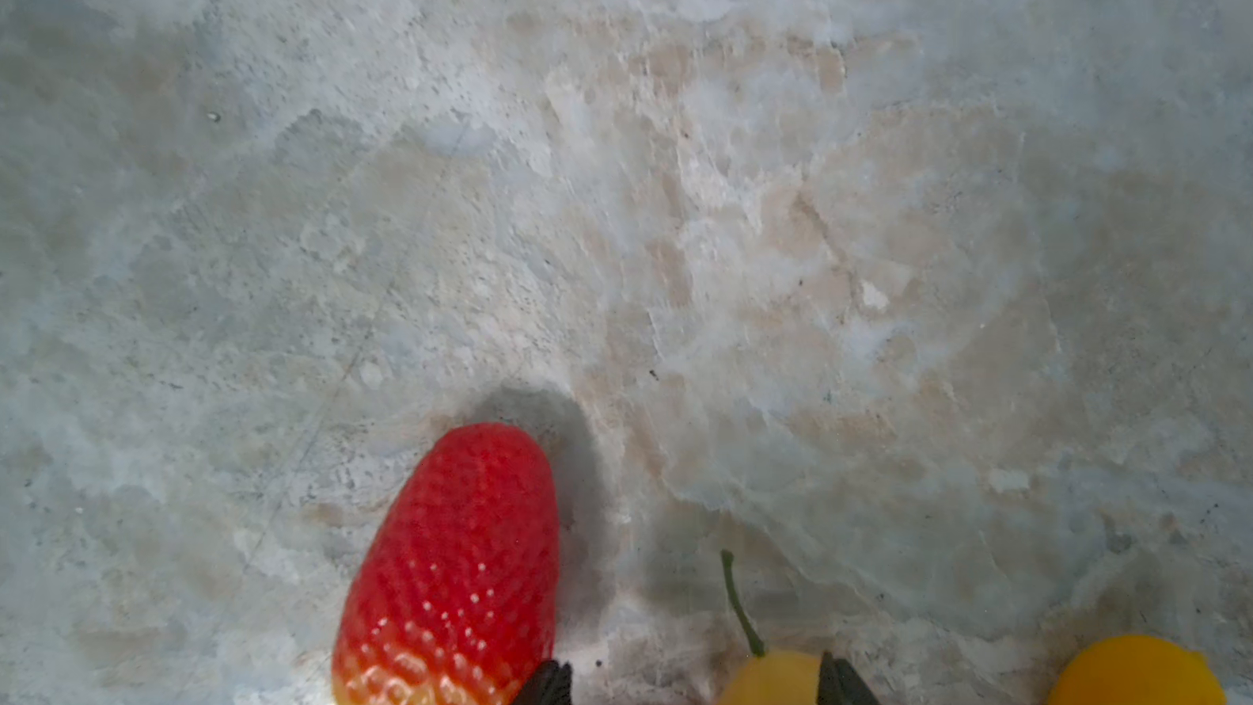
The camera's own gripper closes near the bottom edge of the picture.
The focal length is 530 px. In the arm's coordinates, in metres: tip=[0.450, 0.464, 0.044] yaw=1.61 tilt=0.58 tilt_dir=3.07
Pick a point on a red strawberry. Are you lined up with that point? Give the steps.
Red strawberry: at (449, 621)
Where the gripper would land: (675, 634)
Offset right in the picture ≈ -0.042 m
Offset up in the picture ≈ 0.012 m
Picture right, in the arm's axes = (cos(yaw), sin(yaw)) = (cos(1.61), sin(1.61)) = (-0.039, 0.999)
Picture up, in the arm's axes = (-sin(yaw), cos(yaw)) = (-0.999, -0.039)
Move = offset right × picture right + offset up × picture up = -0.042 × (-0.039, 0.999) + 0.012 × (-0.999, -0.039) = (-0.010, -0.042) m
Goal = tip + move = (0.450, 0.464) + (-0.010, -0.042) = (0.440, 0.422) m
Length of the move = √((-0.010)² + (-0.042)²) = 0.043 m
Lined up (within 0.02 m)? 0.043 ≥ 0.02, so no
